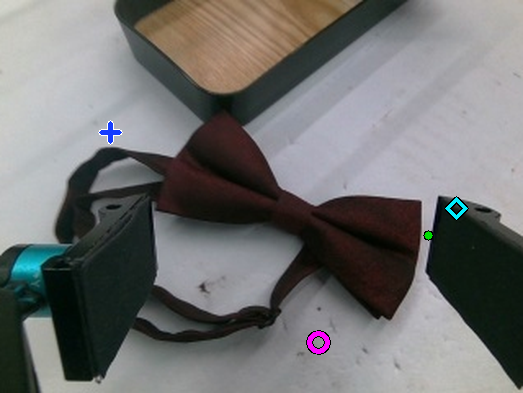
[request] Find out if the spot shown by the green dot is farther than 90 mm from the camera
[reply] yes
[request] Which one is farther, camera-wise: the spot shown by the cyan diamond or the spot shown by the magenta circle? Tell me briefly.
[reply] Farther: the spot shown by the magenta circle
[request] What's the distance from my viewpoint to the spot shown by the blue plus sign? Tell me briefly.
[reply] Close to 193 mm.
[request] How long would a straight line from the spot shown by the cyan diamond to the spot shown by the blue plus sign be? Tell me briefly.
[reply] approx 173 mm
